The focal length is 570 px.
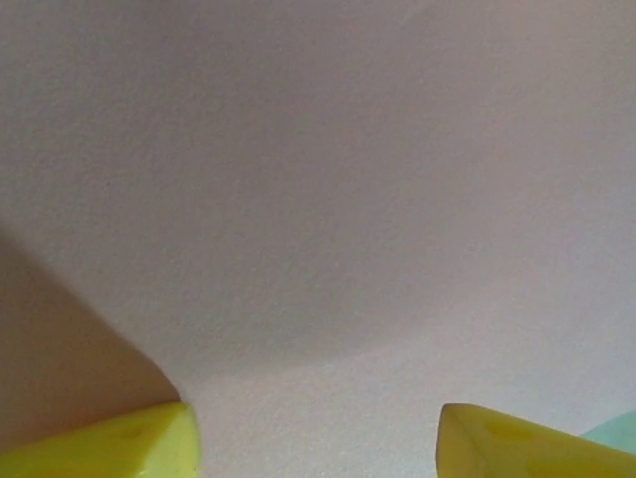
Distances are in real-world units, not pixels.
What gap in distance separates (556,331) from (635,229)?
30 mm

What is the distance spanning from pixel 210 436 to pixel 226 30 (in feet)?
0.21

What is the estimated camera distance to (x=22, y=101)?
65 millimetres

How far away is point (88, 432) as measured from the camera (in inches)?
3.10

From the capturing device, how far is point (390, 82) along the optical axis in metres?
0.09

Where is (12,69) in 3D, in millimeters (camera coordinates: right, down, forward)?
(-35, -19, 63)

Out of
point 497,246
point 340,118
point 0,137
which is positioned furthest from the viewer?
point 497,246

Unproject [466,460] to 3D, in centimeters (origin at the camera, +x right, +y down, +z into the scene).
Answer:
(2.0, 3.0, 7.8)

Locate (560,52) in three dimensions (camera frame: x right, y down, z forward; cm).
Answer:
(4.4, -3.4, 10.1)

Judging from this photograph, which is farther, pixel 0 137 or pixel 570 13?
pixel 570 13

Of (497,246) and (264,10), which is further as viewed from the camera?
(497,246)

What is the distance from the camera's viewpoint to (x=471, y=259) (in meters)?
0.11

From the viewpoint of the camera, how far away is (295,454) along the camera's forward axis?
107 mm

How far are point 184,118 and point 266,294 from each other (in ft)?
0.10

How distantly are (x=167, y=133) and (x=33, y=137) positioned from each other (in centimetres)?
1.6

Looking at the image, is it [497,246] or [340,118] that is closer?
[340,118]

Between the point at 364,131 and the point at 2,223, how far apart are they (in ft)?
0.17

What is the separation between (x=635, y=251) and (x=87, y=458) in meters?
0.12

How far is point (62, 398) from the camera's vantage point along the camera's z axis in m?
0.08

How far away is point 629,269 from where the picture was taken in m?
0.14

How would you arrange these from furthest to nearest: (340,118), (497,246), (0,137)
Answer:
(497,246) > (340,118) > (0,137)

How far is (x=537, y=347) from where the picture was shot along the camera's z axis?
131mm

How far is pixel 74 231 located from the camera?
0.07 m
